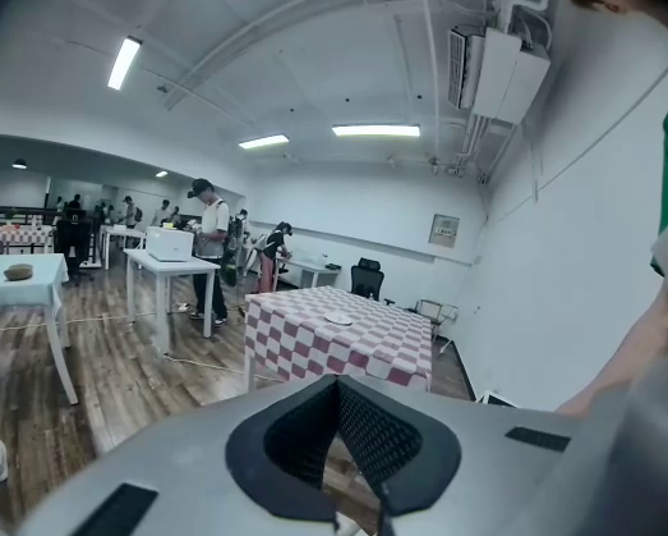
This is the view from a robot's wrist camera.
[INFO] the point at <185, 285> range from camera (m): 2.881
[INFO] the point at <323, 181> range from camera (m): 4.137
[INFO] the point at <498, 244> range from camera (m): 2.086
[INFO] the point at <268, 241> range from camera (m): 3.171
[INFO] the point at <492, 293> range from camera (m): 1.939
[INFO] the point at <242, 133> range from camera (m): 3.586
